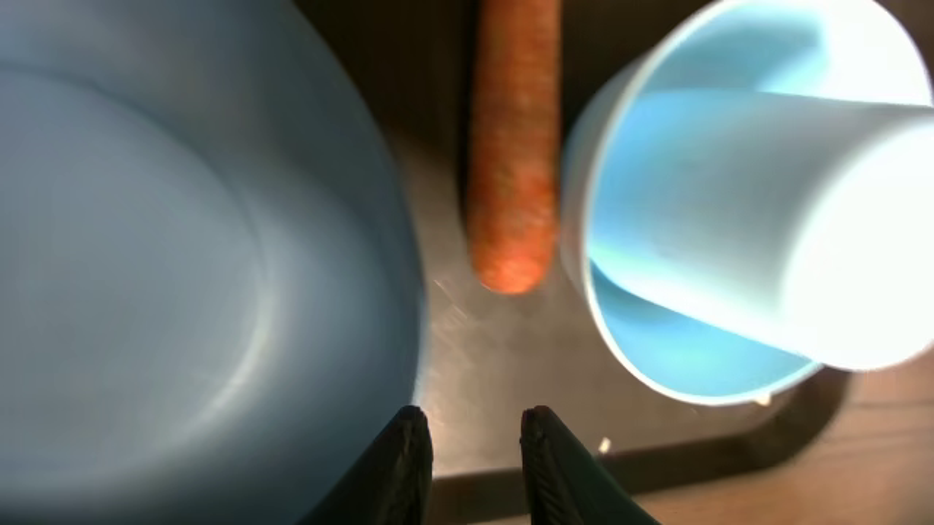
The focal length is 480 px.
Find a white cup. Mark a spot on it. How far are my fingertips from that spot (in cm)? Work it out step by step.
Where the fingertips would meet: at (465, 431), depth: about 9.5 cm
White cup: at (763, 219), depth: about 10.1 cm
Forward = object depth - fingertip depth = 10.1 - 9.5 = 0.6 cm
Right of the fingertips: about 6.4 cm
Down from the fingertips: about -4.3 cm
Distance = sqrt(forward^2 + right^2 + down^2) = sqrt(0.6^2 + 6.4^2 + (-4.3)^2) = 7.7 cm
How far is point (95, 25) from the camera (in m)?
0.11
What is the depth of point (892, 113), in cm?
9.5
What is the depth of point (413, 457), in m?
0.08
